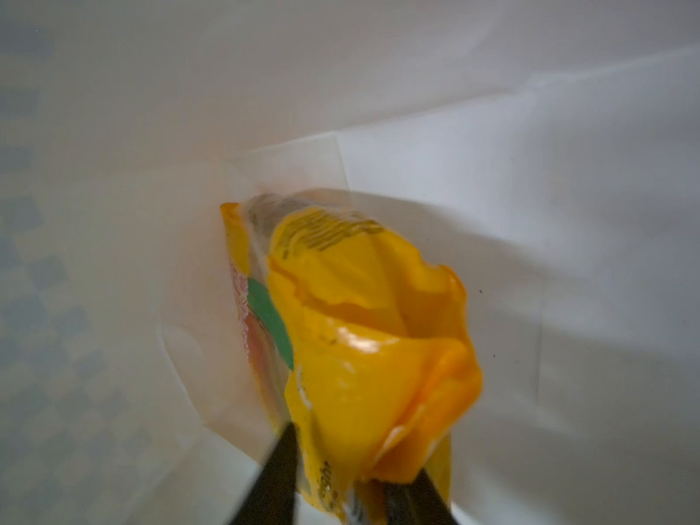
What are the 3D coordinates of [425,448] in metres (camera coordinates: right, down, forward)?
(0.019, 0.043, 0.073)

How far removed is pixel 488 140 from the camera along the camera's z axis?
0.100m

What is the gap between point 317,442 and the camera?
0.256 feet

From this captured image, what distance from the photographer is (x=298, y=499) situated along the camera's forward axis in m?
0.062

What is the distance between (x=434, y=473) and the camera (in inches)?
3.69

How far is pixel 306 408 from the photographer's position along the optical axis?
0.081 metres

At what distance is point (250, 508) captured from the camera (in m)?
0.060

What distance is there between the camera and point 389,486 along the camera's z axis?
2.84 inches

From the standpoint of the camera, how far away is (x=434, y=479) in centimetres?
9.5

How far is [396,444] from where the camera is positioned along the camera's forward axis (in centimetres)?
7.6
